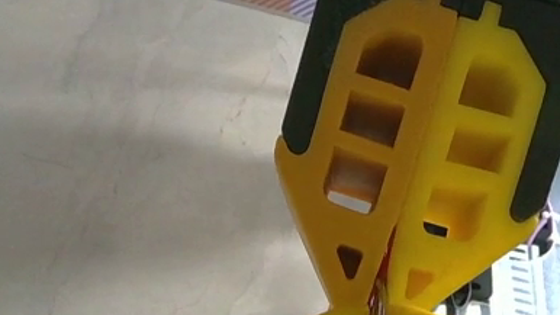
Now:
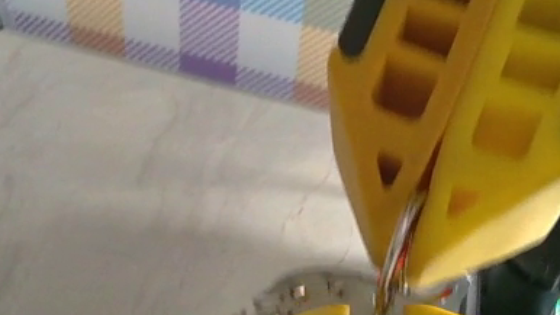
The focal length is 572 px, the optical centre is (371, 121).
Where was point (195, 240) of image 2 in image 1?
[128, 144]
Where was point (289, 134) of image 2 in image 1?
[225, 33]
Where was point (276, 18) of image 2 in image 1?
out of view
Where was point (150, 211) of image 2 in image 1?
[77, 115]
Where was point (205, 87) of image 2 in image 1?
out of view
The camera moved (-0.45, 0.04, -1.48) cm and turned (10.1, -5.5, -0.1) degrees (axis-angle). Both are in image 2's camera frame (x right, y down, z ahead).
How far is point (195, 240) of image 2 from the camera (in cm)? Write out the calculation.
Same point in image 1: (128, 144)
Lens distortion: small
Corrected for the turn = (128, 144) rotated by (-10.1, 5.5, 0.1) degrees = (186, 244)
Disparity in x = 186 - 195 = -9 px, too small to triangulate
Depth ≈ 53.9 cm
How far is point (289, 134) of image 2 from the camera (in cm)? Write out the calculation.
Same point in image 1: (225, 33)
Lens distortion: small
Corrected for the turn = (225, 33) rotated by (-10.1, 5.5, 0.1) degrees = (284, 135)
Disparity in x = 284 - 289 = -5 px, too small to triangulate
Depth ≈ 69.9 cm
